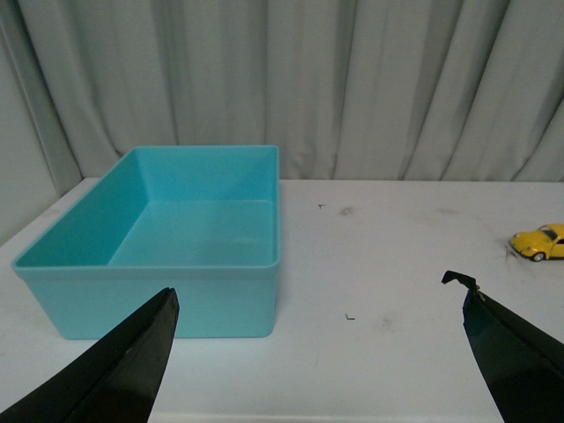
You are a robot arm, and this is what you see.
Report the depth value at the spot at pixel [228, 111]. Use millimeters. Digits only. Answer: 612
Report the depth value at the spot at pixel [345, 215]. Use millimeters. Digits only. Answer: 641
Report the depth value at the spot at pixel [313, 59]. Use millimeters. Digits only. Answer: 566
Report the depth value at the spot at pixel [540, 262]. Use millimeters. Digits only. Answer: 520
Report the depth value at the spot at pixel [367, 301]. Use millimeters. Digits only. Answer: 449
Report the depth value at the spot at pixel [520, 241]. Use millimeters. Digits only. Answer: 524
